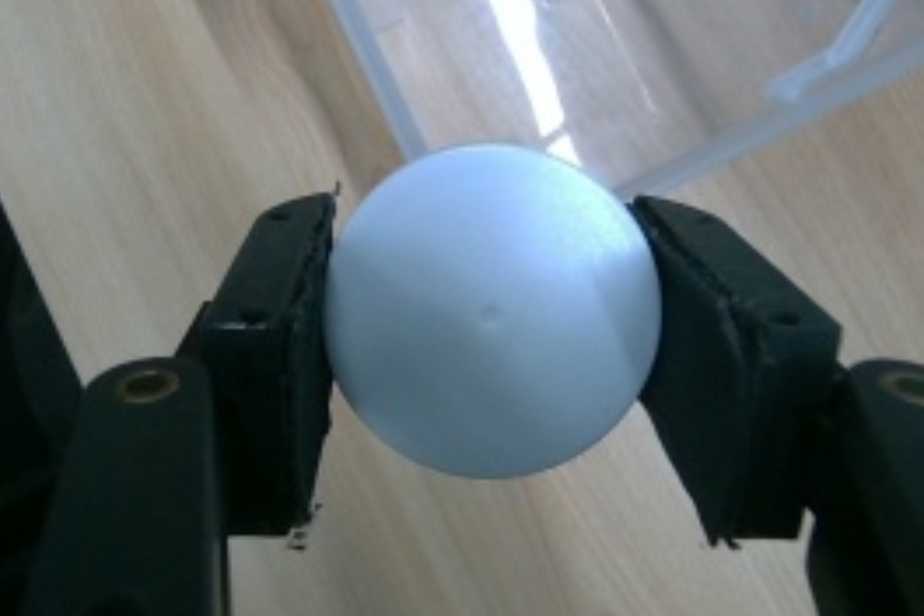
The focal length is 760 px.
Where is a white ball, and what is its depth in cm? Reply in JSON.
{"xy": [491, 306], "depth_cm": 8.5}
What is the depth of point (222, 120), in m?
0.287
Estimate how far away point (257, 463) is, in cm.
7.5
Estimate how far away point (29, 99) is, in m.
0.292
